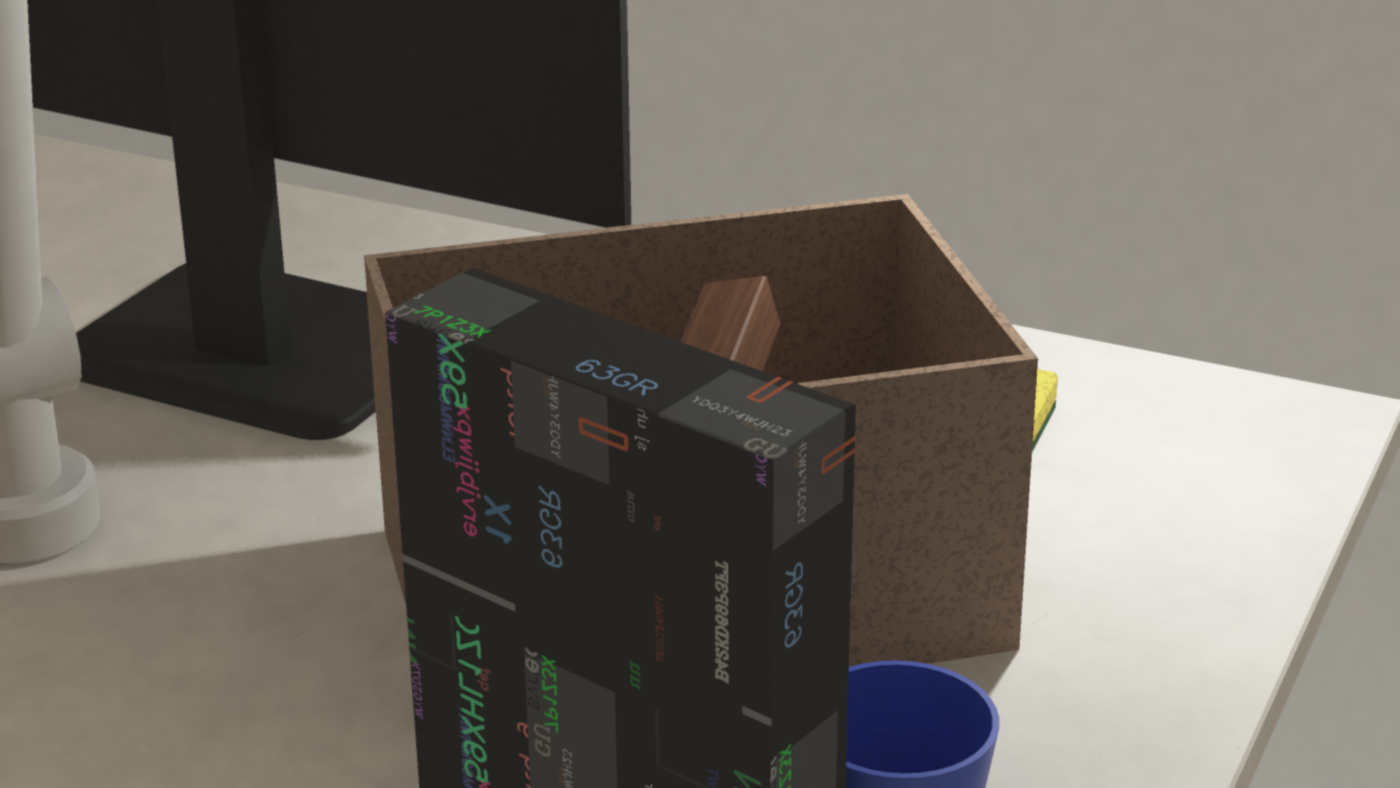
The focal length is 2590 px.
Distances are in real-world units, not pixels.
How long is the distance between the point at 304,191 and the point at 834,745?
0.90m

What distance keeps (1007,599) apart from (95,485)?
1.670 feet

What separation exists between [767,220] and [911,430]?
0.647 feet

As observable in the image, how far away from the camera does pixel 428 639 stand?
113.5cm

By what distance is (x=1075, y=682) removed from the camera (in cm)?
130.7

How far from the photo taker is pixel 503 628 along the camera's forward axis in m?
1.10

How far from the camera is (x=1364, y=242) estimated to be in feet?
12.29

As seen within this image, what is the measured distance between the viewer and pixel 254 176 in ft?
5.03

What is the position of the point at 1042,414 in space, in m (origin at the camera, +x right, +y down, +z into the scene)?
(0.201, 0.012, 1.520)

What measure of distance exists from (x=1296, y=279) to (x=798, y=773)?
2732 millimetres

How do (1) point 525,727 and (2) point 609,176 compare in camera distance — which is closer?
(1) point 525,727

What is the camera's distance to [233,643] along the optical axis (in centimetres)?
134.2

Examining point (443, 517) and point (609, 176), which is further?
point (609, 176)

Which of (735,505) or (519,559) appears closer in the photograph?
(735,505)

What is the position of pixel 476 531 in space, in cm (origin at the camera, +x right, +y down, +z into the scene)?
(-9.4, 5.8, 108.5)

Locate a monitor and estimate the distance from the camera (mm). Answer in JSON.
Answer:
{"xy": [337, 107], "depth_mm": 1510}

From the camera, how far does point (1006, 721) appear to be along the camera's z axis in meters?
1.28

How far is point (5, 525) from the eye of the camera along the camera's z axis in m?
1.39
